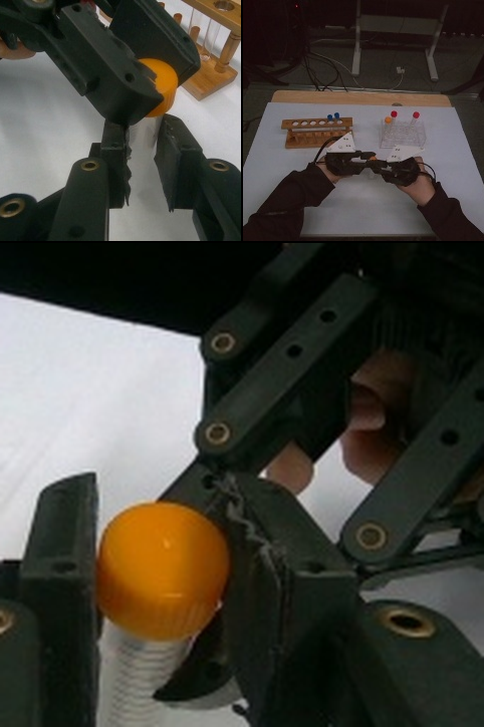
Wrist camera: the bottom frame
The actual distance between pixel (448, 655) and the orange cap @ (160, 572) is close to 3.5 cm.
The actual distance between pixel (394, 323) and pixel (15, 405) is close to 27.8 cm.
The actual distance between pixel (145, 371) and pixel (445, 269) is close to 31.8 cm.
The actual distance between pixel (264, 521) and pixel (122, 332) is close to 41.4 cm.
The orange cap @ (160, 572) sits 8.1 cm from the camera.
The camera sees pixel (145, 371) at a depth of 43.3 cm.
